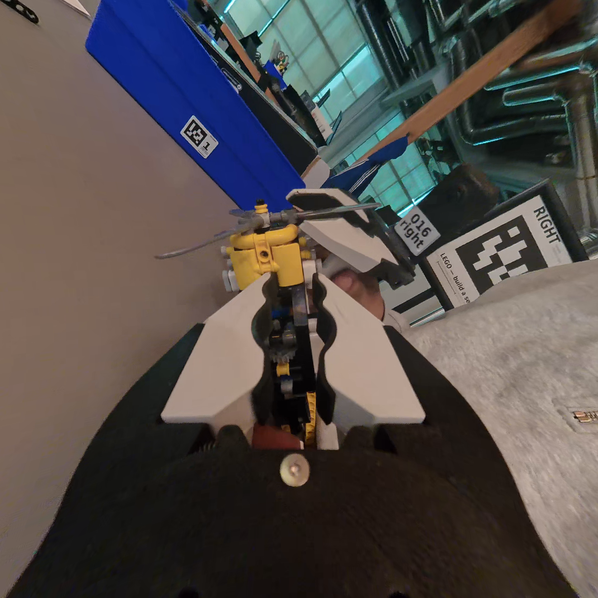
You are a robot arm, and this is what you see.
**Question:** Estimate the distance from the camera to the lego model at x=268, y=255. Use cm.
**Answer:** 13

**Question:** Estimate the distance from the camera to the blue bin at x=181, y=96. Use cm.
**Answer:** 30

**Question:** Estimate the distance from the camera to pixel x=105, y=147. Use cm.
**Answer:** 22

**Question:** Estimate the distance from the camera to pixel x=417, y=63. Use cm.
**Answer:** 428

